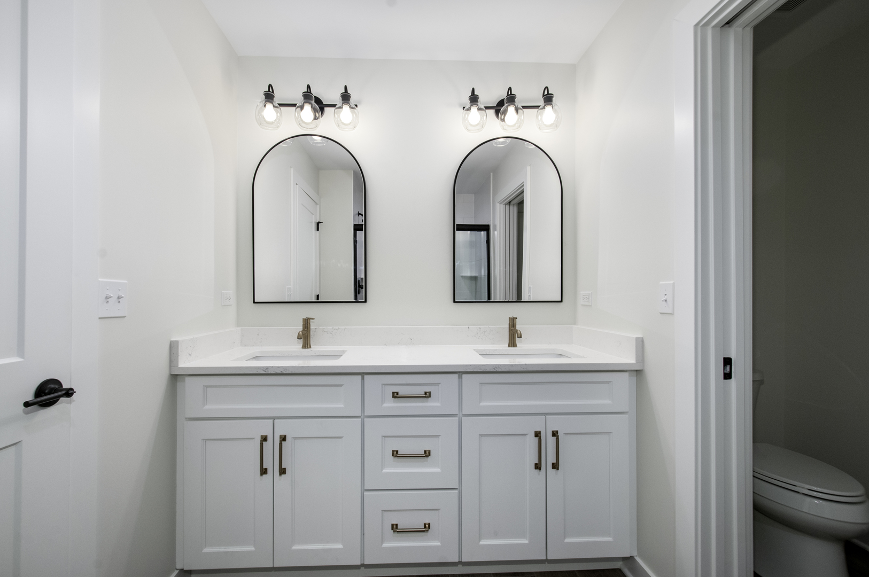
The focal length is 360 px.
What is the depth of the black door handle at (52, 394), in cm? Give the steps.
Edge pixels: (25, 407), (68, 388)
Physical size ≈ 11.3 cm
Apparent size = √((68 - 25)² + (407 - 388)²) = 47 px
Distance = focal length · physical size / apparent size = 360 · 11.3 / 47 = 86.6 cm
